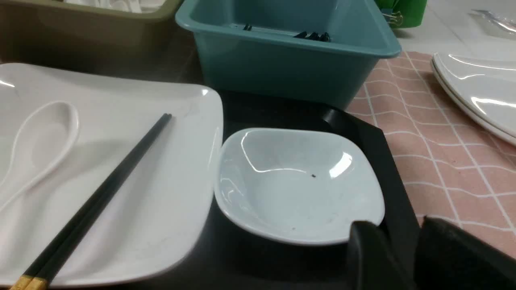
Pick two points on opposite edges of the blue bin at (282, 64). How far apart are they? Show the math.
True size ≈ 19.4 cm
Opposite edges: (198, 54), (398, 54)
Size in pixels = 398 - 198 = 200 px
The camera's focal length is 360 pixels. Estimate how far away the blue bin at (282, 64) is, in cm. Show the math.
Distance from the camera = focal length * true size / size in pixels = 360 * 19.4 / 200 = 34.9 cm
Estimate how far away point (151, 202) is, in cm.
28.6
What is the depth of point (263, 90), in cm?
40.0
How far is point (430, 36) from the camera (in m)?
0.641
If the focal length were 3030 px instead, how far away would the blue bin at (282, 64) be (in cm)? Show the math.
Distance from the camera = focal length * true size / size in pixels = 3030 * 19.4 / 200 = 293.9 cm
